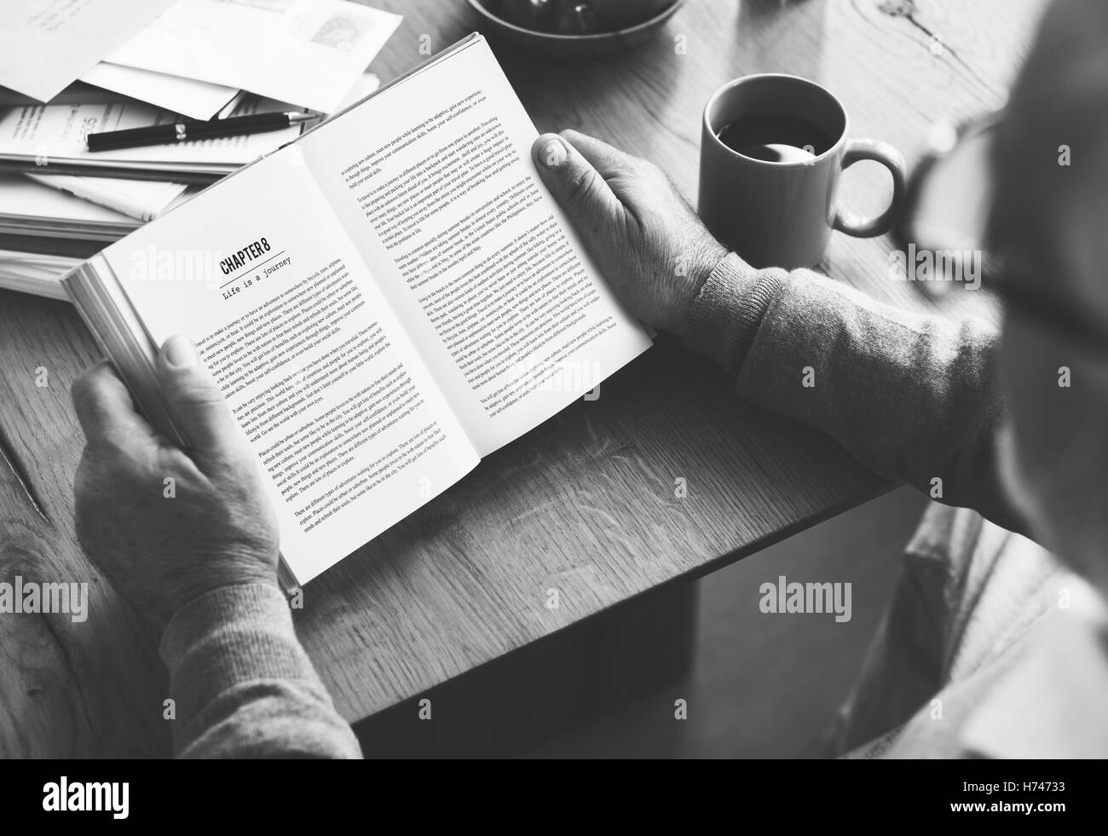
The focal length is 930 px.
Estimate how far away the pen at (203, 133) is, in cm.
86.6
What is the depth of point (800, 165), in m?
0.808
